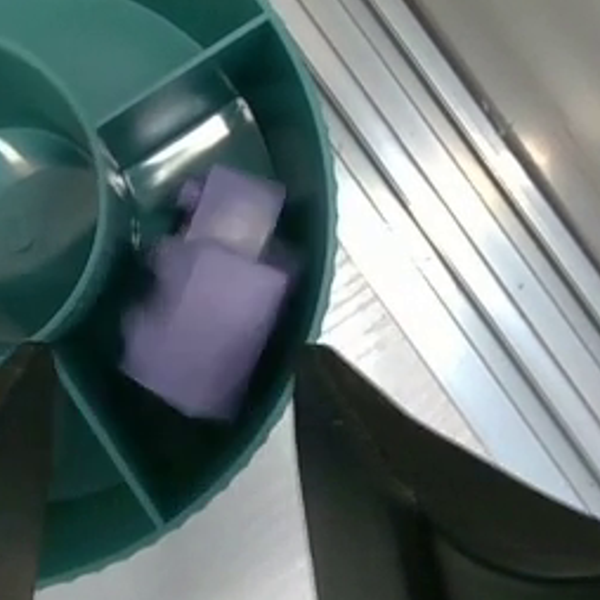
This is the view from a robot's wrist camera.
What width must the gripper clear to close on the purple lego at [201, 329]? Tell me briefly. Side to side, the width of the purple lego at [201, 329] is about 1.1 inches.
